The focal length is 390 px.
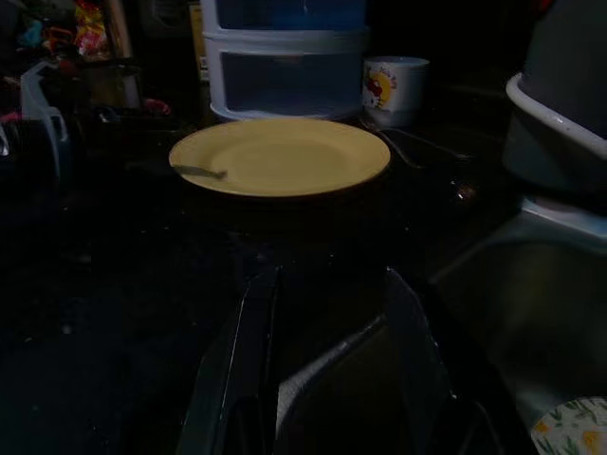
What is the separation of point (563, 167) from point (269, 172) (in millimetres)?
258

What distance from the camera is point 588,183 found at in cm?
32.1

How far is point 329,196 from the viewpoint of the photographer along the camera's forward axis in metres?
0.311

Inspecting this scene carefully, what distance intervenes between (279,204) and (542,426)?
29.1 centimetres

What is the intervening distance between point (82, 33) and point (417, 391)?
3.493ft

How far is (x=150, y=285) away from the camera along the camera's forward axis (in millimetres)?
228

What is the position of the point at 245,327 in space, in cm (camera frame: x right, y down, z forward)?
(-1.2, 2.2, 7.9)

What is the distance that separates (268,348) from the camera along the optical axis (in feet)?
0.244

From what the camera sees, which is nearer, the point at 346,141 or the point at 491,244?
the point at 491,244

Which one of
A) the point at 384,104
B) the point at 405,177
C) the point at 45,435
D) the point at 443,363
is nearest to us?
the point at 443,363

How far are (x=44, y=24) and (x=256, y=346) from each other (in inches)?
47.38

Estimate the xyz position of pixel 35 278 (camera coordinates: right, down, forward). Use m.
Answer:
(-0.162, 0.037, 0.233)

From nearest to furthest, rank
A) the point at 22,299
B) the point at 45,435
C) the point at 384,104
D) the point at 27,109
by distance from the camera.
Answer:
1. the point at 45,435
2. the point at 22,299
3. the point at 27,109
4. the point at 384,104

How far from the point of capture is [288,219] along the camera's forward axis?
298 millimetres

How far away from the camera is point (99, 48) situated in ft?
2.895

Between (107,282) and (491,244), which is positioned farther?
(491,244)

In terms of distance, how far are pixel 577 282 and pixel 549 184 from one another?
3.44 inches

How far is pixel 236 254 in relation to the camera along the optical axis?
0.848 ft

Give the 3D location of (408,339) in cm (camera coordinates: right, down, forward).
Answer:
(2.5, 2.8, 8.9)

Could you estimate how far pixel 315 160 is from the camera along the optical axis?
39.4cm

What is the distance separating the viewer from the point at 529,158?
34.4cm

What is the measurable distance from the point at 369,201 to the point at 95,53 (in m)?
0.853

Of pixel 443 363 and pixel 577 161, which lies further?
pixel 577 161
